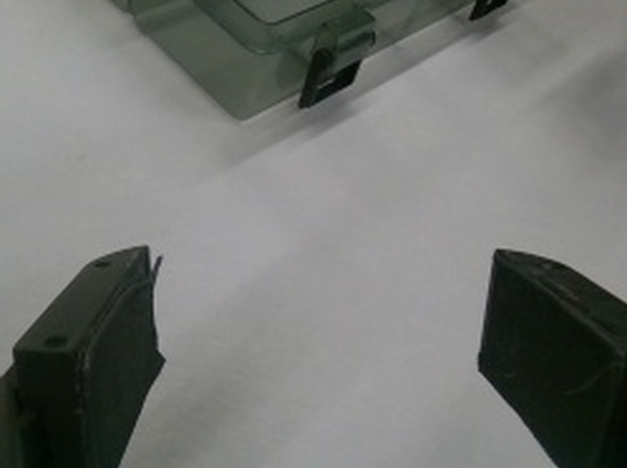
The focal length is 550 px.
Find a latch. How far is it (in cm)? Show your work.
Location: (343, 44)
Endpoints: (307, 107), (362, 11)
Size in the image = sqrt((362 - 307)**2 + (107 - 11)**2) = 111 px
True size ~ 3.6 cm
Depth = focal length * true size / size in the image = 550 * 3.6 / 111 = 17.8 cm
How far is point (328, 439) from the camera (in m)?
0.15
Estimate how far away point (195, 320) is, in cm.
15.4
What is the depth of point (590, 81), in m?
0.26
